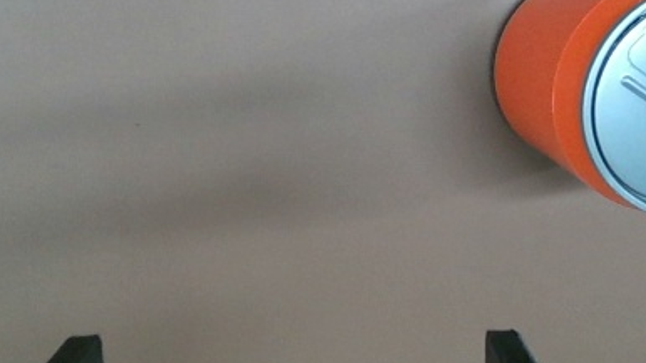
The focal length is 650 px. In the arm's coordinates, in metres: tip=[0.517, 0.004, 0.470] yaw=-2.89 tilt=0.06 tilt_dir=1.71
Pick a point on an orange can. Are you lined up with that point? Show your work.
Orange can: at (635, 97)
Going straight down, the gripper lands at: (326, 82)
Offset right in the image ~ 0.211 m
Offset up in the image ~ 0.016 m (as if seen from straight overhead; perspective puts the point's pixel below the landing spot)
Image right, in the arm's axes = (cos(yaw), sin(yaw)) = (cos(-2.89), sin(-2.89)) = (-0.969, -0.249)
Image up, in the arm's axes = (-sin(yaw), cos(yaw)) = (0.249, -0.969)
Move = offset right * image right + offset up * image up = 0.211 * (-0.969, -0.249) + 0.016 * (0.249, -0.969) = (-0.200, -0.068) m
New position = tip + move = (0.517, 0.004) + (-0.200, -0.068) = (0.317, -0.064) m
Distance to move = sqrt((-0.200)**2 + (-0.068)**2) = 0.211 m
Lined up (within 0.02 m)? 0.211 >= 0.02, so no
